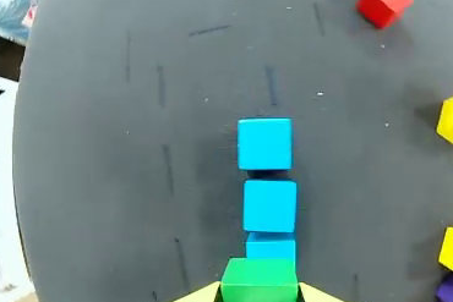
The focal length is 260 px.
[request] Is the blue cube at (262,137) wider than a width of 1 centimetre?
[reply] Yes.
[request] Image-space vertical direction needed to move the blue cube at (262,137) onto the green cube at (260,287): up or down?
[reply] Down.
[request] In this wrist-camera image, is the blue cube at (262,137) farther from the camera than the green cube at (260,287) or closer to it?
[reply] Farther.
